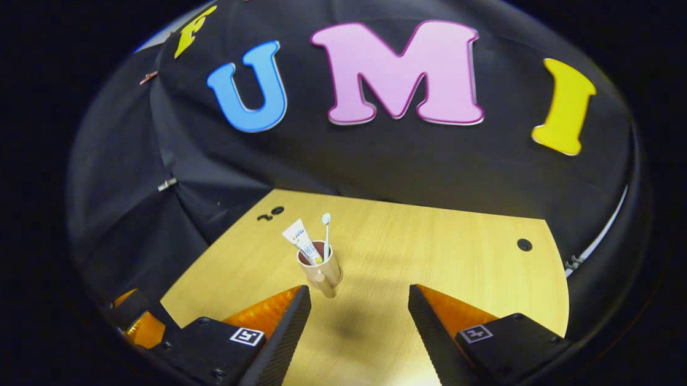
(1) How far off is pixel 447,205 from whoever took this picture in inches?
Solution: 22.4 inches
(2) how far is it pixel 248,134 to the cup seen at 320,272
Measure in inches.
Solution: 22.2 inches
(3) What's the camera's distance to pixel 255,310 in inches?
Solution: 3.7 inches
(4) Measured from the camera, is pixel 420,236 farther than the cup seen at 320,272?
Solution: yes
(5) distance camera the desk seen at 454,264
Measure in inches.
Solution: 15.8 inches
